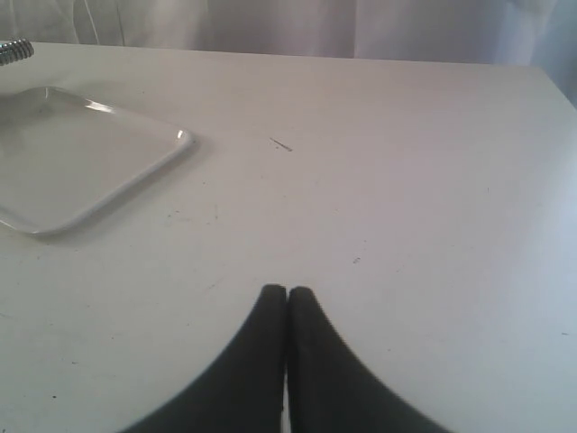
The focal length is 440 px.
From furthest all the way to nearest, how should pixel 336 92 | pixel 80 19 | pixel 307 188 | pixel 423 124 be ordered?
pixel 80 19 → pixel 336 92 → pixel 423 124 → pixel 307 188

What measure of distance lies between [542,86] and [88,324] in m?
0.588

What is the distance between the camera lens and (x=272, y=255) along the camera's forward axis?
1.167 feet

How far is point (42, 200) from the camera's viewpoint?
429 mm

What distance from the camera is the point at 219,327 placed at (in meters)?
0.304

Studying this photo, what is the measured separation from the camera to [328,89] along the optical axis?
602 millimetres

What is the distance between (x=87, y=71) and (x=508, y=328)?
2.189ft

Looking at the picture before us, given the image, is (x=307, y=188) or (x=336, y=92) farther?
(x=336, y=92)

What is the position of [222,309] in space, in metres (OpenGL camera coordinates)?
(-0.046, -0.081, -0.316)

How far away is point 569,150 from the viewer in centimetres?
45.8

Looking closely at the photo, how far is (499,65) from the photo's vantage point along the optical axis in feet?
2.105

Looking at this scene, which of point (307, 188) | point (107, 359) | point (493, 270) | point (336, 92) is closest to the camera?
point (107, 359)

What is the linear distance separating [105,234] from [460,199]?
31.4cm

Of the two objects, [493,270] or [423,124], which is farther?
[423,124]

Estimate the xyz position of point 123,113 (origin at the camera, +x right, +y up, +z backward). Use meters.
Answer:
(-0.208, 0.105, -0.566)

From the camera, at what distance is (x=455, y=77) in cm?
61.6

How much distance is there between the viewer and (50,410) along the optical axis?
0.263 m

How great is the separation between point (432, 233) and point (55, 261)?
30.8 centimetres

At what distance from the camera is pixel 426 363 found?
276 millimetres

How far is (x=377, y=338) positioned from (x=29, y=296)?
255 millimetres

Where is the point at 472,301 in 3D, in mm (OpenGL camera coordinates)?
(129, -73, -311)

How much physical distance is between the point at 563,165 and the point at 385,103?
0.690 feet

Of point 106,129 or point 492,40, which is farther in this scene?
point 492,40
